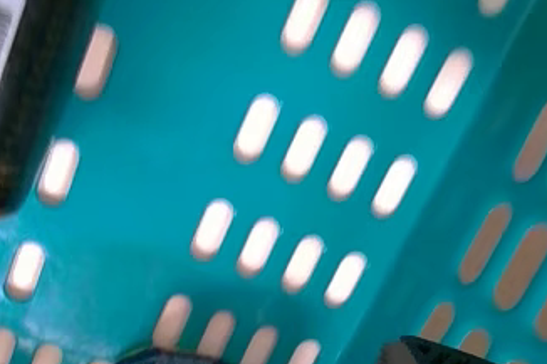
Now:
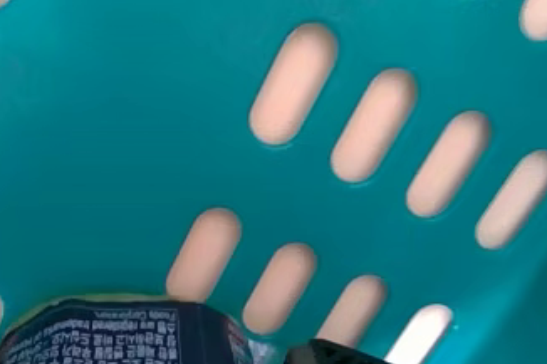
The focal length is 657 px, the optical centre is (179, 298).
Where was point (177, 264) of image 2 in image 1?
[158, 325]
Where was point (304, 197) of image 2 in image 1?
[225, 285]
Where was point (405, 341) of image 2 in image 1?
[295, 361]
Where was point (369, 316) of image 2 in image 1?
[272, 348]
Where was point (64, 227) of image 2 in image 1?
[95, 309]
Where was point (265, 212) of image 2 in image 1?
[204, 294]
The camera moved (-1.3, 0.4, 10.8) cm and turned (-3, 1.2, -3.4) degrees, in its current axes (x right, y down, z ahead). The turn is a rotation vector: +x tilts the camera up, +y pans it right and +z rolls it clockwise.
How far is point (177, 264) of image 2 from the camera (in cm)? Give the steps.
Same point in image 1: (158, 325)
Lens distortion: small
Without the rotation = (158, 325) rotated by (3, -1.2, 3.4) degrees = (144, 289)
Parallax in x = 144 − 177 = -33 px
Pixels from centre = 144 − 179 = -35 px
Depth = (focal length × move right − pixels from centre × move ahead) / parallax = (657 × (-1.3) − (-35) × 10.8) / (-33) = (-854.1 − (-378)) / (-33) = -476.1 / (-33) = 14.4 cm
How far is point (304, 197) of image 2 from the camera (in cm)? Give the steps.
Same point in image 1: (225, 285)
Lens distortion: small
Without the rotation = (225, 285) rotated by (3, -1.2, 3.4) degrees = (213, 253)
Parallax in x = 213 − 304 = -91 px
Pixels from centre = 213 − 179 = 34 px
Depth = (focal length × move right − pixels from centre × move ahead) / parallax = (657 × (-1.3) − 34 × 10.8) / (-91) = (-854.1 − 367.2) / (-91) = -1221.3 / (-91) = 13.4 cm
